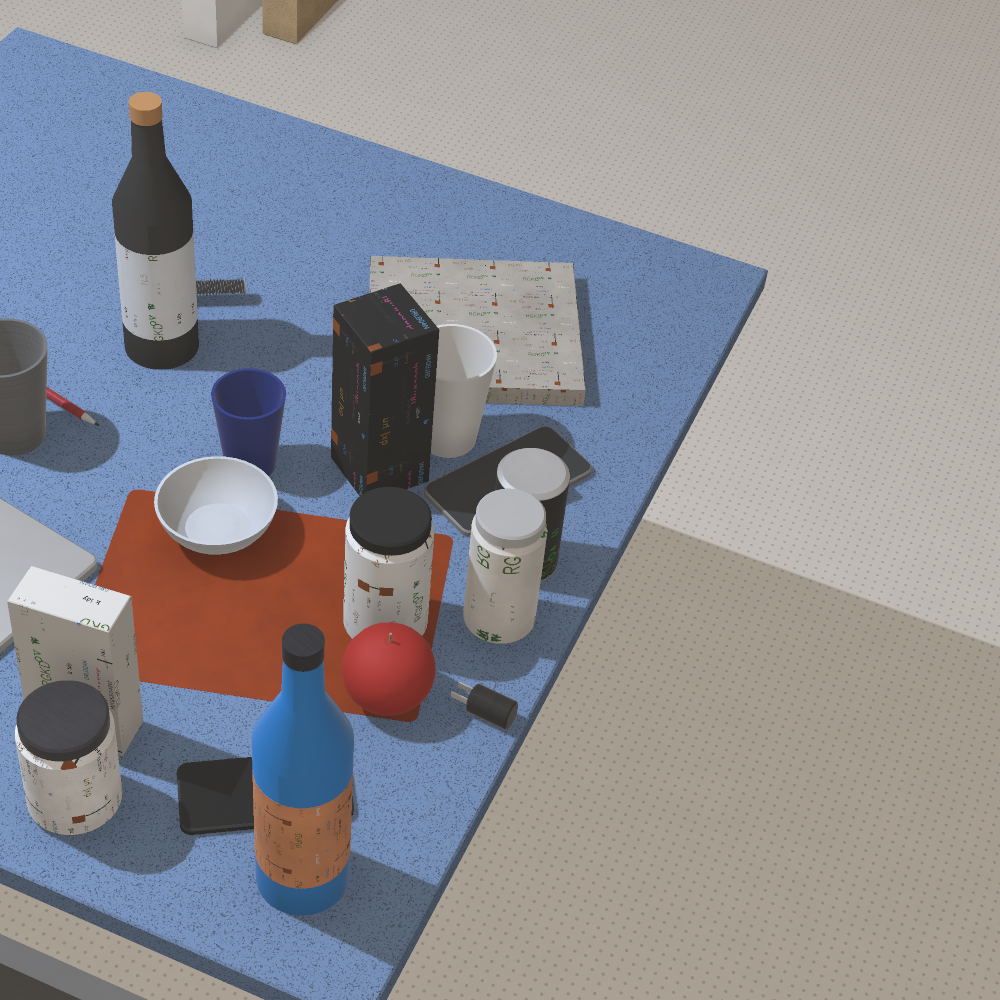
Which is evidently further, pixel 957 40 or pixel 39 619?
pixel 957 40

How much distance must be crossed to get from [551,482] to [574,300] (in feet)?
1.260

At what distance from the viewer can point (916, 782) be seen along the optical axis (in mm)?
2804

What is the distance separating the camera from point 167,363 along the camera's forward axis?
6.434 feet

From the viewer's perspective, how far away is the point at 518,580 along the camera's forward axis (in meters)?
1.682

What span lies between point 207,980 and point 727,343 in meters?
1.099

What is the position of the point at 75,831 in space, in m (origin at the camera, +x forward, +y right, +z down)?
(1.566, -0.346, 0.270)

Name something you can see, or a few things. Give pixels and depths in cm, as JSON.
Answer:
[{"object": "cup", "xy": [249, 415], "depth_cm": 187.1}, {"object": "jar", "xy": [505, 566], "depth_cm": 166.6}]

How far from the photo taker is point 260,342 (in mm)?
2005

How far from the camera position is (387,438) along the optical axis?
5.925ft

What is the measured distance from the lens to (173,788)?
5.298 feet

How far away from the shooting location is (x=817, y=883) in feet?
8.766

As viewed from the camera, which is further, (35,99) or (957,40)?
(957,40)

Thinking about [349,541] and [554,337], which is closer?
[349,541]

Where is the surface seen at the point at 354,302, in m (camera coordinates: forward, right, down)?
(1.757, -0.133, -0.180)

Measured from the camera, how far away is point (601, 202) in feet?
12.140

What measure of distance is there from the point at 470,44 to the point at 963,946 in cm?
222.4

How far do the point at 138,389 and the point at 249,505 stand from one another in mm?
206
